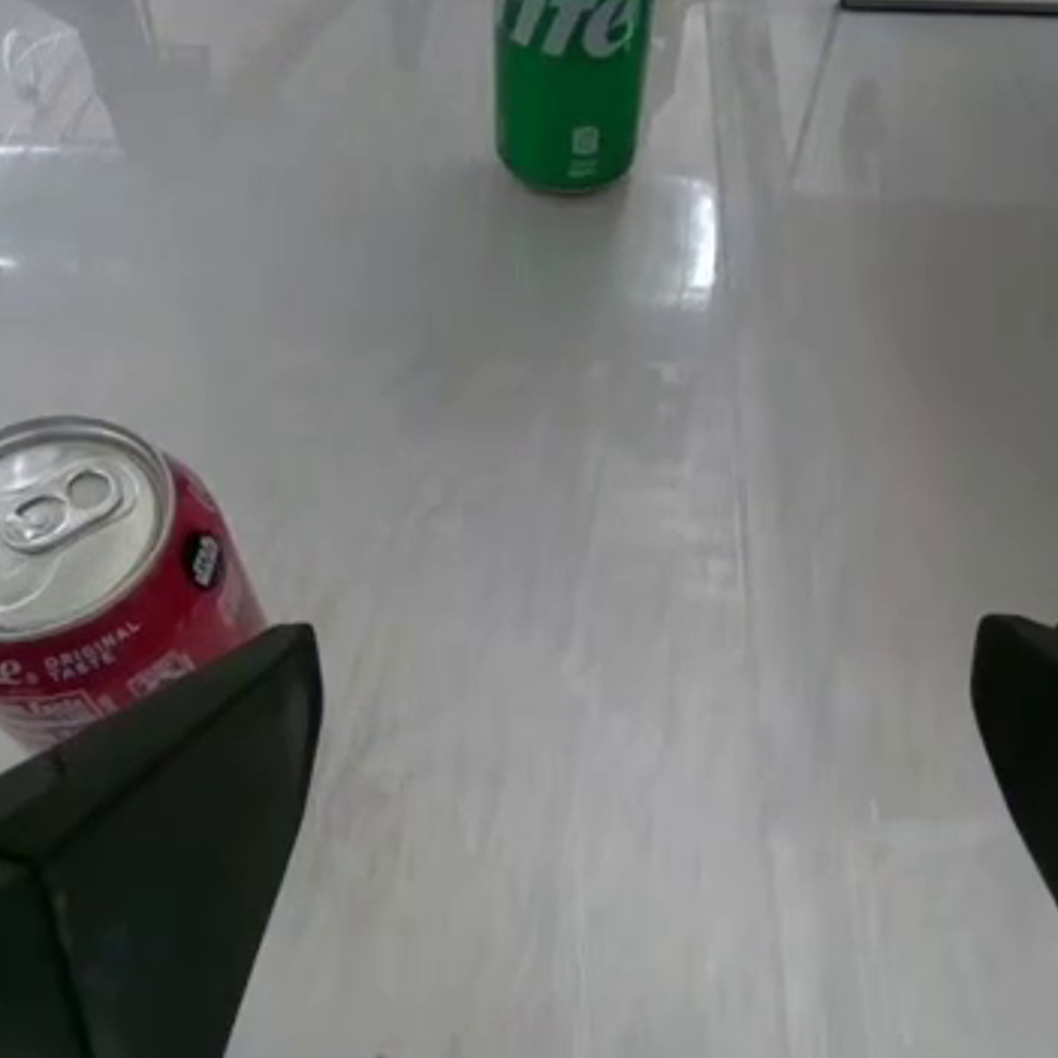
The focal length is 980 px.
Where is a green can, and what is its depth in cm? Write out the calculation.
Pixel: (544, 125)
Opposite edges: (495, 82), (643, 82)
Span in the image = 643 − 495 = 148 px
True span ≈ 6.4 cm
Distance from the camera = focal length × true span ÷ span in the image = 980 × 6.4 ÷ 148 = 42.4 cm
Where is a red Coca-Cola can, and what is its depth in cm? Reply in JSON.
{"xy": [67, 559], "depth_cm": 19.5}
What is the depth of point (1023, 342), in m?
0.414
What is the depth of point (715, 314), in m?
0.417
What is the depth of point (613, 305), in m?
0.418
